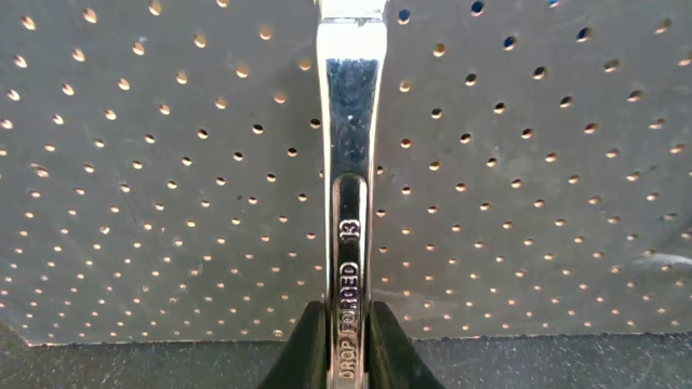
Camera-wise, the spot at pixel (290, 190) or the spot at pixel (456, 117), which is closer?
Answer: the spot at pixel (456, 117)
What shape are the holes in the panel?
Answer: The holes are round.
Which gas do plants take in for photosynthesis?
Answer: Carbon dioxide
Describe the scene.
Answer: A shiny metal wrench is held upright between two dark gripper fingers at the bottom of the view. Behind it is a grey metal sheet covered in rows of small round holes. A dark speckled surface shows along the bottom edge.
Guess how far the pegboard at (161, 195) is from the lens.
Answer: 7 in
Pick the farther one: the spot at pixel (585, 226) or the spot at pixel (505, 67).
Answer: the spot at pixel (585, 226)
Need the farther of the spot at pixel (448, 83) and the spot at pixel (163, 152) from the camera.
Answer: the spot at pixel (163, 152)
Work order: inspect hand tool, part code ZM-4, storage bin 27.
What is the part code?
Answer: The part code is ZM-4.
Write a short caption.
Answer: A gripper holds a polished wrench in front of a perforated metal panel.
